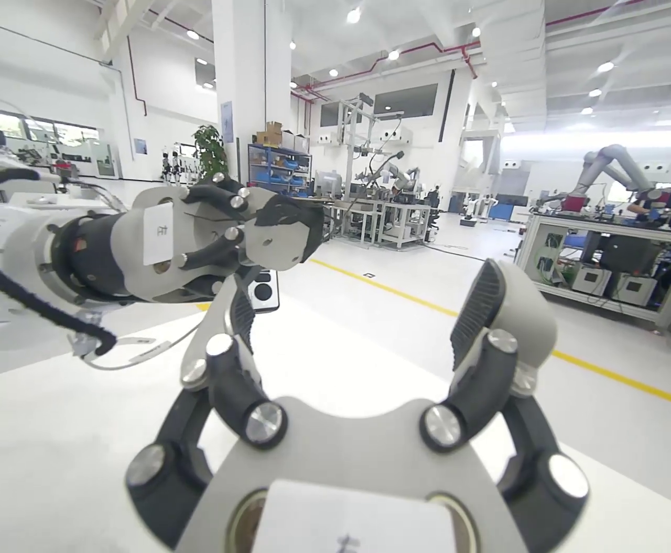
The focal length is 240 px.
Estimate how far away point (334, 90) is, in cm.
666.8
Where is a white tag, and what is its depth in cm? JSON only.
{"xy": [159, 233], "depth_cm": 14.3}
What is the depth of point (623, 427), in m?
1.16
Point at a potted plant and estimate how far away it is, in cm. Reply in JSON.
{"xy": [213, 158], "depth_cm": 446.1}
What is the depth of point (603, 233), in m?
2.49
